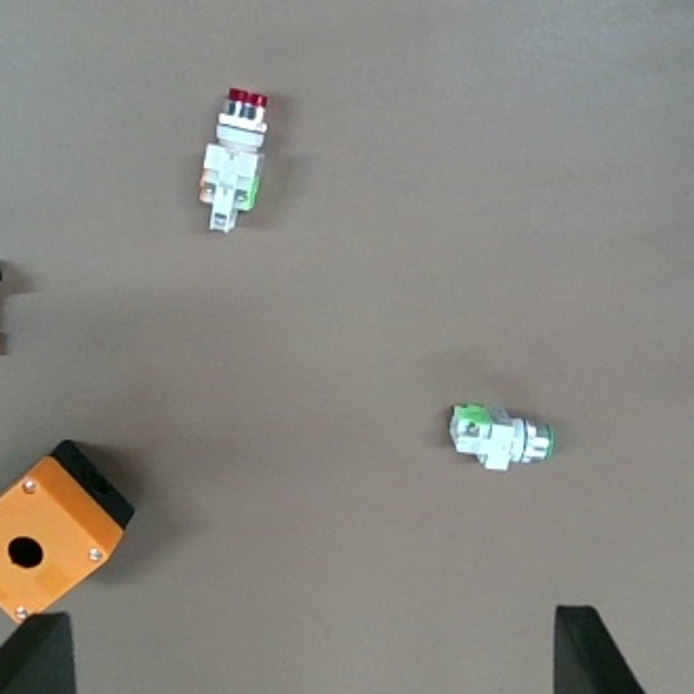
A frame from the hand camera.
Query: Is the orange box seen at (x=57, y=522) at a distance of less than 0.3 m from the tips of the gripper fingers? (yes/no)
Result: no
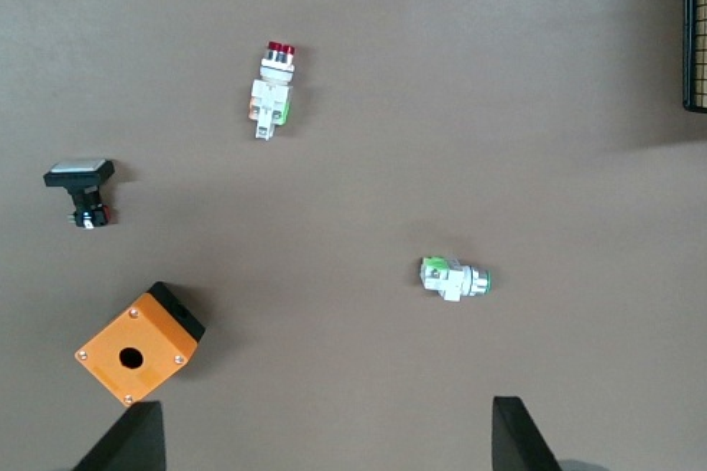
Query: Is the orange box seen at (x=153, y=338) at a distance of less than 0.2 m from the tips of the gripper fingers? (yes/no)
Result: no
